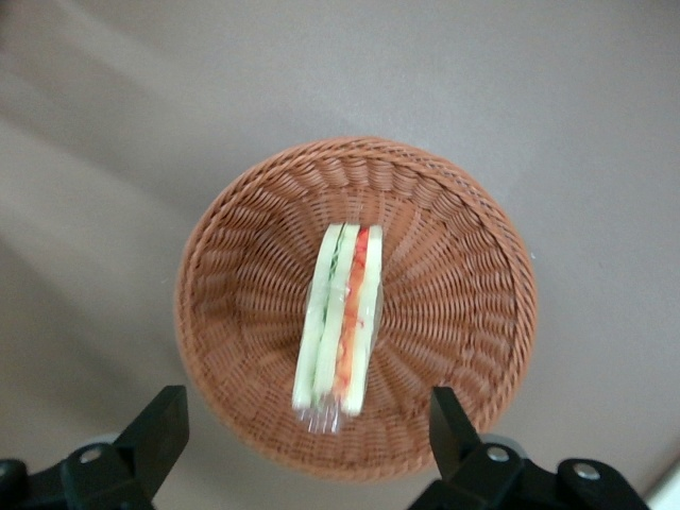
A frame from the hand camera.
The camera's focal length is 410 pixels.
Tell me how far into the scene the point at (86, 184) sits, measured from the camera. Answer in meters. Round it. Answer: Around 0.38 meters.
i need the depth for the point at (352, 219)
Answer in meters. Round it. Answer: Somewhere near 0.35 meters.
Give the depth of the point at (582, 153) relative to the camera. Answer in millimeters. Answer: The point at (582, 153) sits about 348 millimeters away.
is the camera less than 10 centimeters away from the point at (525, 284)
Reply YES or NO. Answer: NO
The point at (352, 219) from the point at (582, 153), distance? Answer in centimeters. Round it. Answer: Looks like 20 centimeters.
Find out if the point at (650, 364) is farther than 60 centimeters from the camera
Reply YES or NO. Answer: NO
